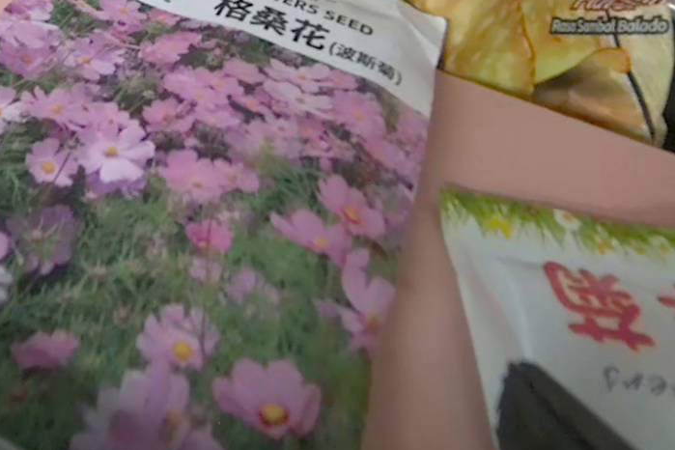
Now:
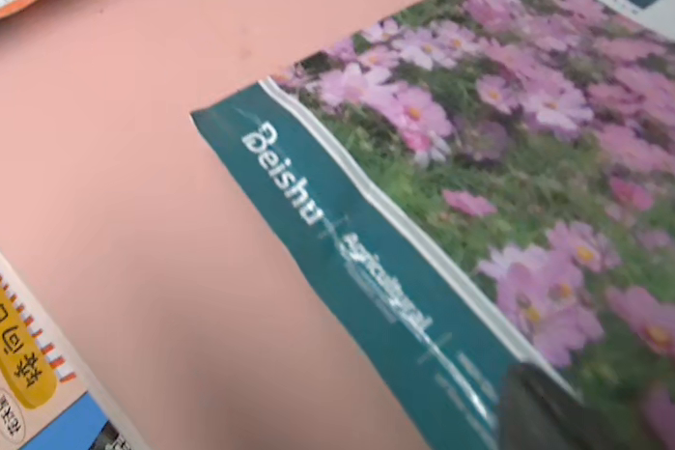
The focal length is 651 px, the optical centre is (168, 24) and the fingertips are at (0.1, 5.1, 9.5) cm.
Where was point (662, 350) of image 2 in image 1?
[281, 429]
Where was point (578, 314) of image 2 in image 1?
[194, 443]
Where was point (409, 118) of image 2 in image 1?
out of view
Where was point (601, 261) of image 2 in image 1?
[201, 349]
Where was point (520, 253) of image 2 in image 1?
[116, 394]
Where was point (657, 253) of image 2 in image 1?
[248, 301]
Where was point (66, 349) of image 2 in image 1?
out of view
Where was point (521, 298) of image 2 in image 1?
out of view
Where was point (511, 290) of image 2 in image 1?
out of view
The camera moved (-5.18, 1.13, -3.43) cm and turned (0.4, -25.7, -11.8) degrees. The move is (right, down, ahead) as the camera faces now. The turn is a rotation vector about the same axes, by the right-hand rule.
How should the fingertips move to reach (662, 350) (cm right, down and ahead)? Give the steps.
Match in image 1: (281, 429)
Lens distortion: small
Without the rotation = (281, 429) rotated by (-0.4, 25.7, 11.8) degrees = (519, 556)
Shift in y = 556 - 350 = 206 px
Pixels from centre = 556 - 24 = 532 px
Depth = (focal length * move down - pixels from centre * move ahead) / shift = (651 * 1.13 - 532 * (-3.43)) / 206 = (735.63 - (-1824.76)) / 206 = 2560.39 / 206 = 12.4 cm
Right of the camera ≈ 9.4 cm
Down from the camera ≈ 5.8 cm
From the fingertips = (right, down, depth) - fingertips = (9.4, 5.8, 12.4) - (0.1, 5.1, 9.5) = (9.3, 0.7, 2.9) cm
If I closed now, would that point be between the fingertips? no
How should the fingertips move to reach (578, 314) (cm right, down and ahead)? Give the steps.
Match in image 1: (194, 443)
Lens distortion: small
Without the rotation = (194, 443) rotated by (-0.4, 25.7, 11.8) degrees = (409, 518)
Shift in y = 518 - 314 = 204 px
Pixels from centre = 518 - 24 = 494 px
Depth = (focal length * move down - pixels from centre * move ahead) / shift = (651 * 1.13 - 494 * (-3.43)) / 204 = (735.63 - (-1694.42)) / 204 = 2430.05 / 204 = 11.9 cm
Right of the camera ≈ 7.5 cm
Down from the camera ≈ 5.0 cm
From the fingertips = (right, down, depth) - fingertips = (7.5, 5.0, 11.9) - (0.1, 5.1, 9.5) = (7.4, -0.1, 2.4) cm
If I closed now, would that point be between the fingertips? no
